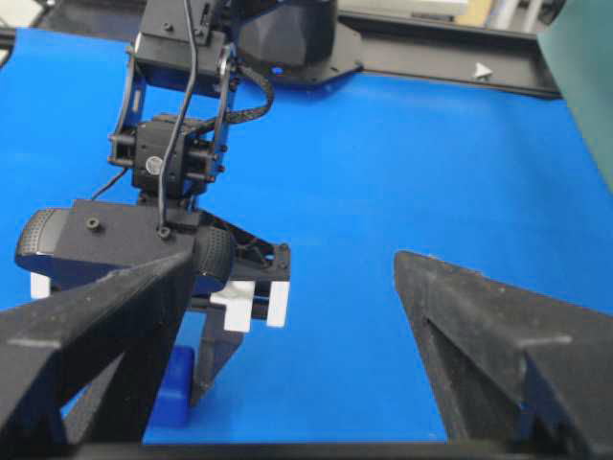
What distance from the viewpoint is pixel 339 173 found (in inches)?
24.29

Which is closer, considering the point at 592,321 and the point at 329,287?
the point at 592,321

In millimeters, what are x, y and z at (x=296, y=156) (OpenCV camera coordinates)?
(-6, -83, 627)

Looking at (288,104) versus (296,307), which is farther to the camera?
(288,104)

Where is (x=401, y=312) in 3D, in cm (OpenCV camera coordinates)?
(7.9, 5.9, 49.3)

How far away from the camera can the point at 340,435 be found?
1.342 feet

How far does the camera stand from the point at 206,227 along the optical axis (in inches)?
11.59

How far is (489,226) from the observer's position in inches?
23.15

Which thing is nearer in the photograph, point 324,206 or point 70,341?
point 70,341

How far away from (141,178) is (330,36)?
0.484 meters

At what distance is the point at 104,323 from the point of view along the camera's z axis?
0.337 ft

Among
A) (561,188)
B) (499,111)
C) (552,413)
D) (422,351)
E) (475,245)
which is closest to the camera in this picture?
(552,413)

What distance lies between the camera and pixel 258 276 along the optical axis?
1.082 feet

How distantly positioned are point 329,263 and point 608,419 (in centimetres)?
44.7

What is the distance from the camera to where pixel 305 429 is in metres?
0.408

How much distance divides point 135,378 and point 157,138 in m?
0.205

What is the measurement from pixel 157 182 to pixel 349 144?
1.220 feet

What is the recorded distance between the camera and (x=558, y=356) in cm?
8.3

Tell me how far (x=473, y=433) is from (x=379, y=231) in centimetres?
45.1

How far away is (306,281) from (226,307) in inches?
6.83

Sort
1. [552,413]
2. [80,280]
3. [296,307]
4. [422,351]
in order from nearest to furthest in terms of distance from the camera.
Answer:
[552,413]
[422,351]
[80,280]
[296,307]

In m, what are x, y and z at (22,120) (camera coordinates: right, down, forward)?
(-0.275, -0.116, 0.610)

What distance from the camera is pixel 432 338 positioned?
0.433 ft
